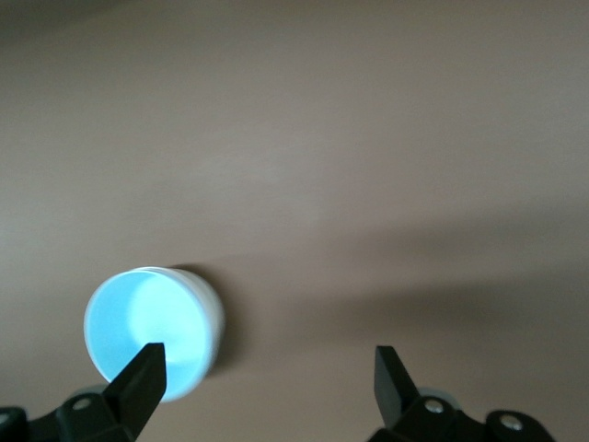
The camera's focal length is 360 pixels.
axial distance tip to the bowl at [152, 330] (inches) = 7.4
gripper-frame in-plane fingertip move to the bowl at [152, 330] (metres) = left 0.133 / down 0.071
